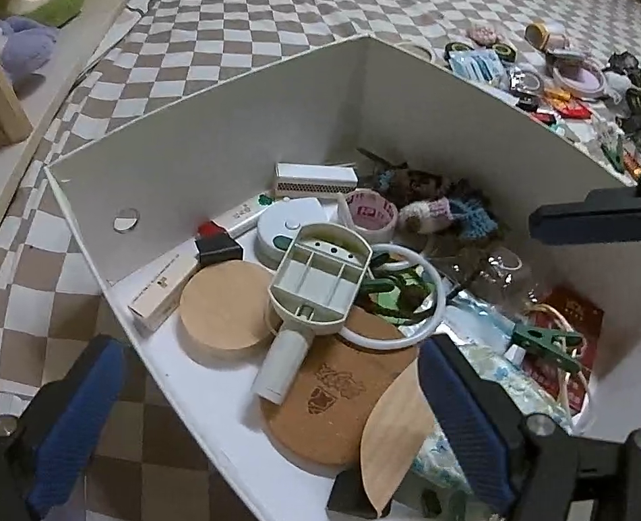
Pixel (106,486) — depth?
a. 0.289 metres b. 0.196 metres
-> b
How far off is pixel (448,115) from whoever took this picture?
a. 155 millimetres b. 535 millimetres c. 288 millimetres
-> c
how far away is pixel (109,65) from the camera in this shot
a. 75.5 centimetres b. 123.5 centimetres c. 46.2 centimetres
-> c
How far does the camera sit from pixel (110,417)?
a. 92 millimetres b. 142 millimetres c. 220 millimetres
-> c
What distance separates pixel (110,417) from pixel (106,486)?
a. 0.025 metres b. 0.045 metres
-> b
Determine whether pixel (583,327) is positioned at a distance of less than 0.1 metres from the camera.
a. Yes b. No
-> b
